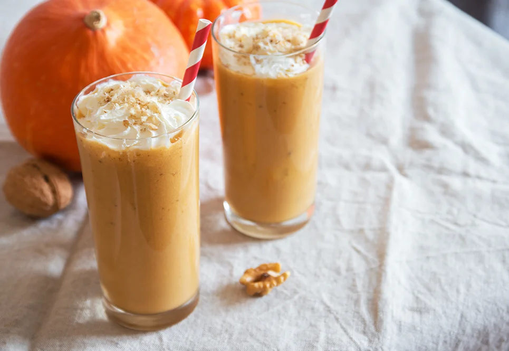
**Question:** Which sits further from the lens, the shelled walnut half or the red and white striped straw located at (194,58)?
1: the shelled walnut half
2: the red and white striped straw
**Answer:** 1

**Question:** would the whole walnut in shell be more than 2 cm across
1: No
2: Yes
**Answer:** 2

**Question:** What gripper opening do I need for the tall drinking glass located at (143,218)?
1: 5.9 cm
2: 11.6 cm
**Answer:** 1

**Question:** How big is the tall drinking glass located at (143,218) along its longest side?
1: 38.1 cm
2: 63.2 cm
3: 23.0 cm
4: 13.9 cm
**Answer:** 4

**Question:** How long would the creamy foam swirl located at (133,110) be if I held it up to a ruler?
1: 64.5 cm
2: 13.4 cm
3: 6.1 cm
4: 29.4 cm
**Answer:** 3

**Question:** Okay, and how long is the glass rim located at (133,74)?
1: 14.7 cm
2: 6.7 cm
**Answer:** 2

